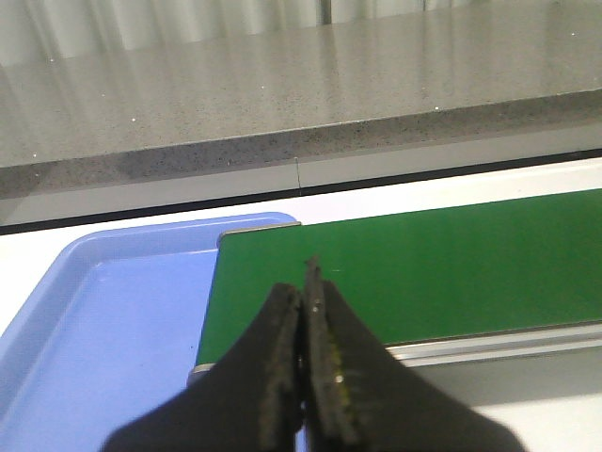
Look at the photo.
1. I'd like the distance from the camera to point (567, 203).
0.404 metres, roughly.
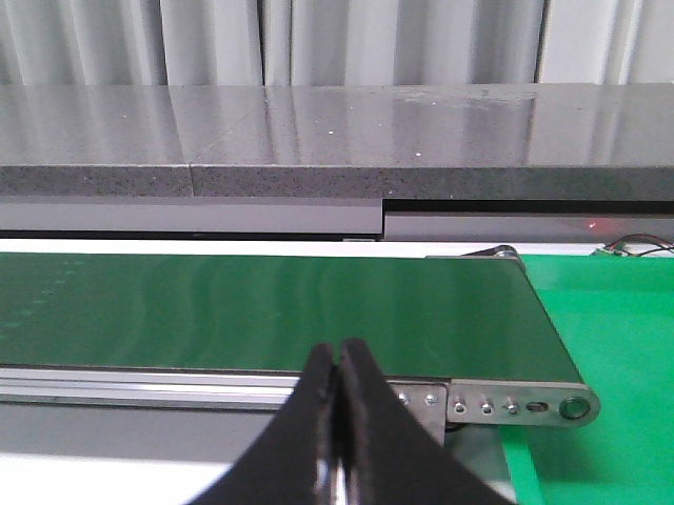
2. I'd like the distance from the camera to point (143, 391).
0.308 metres, roughly.
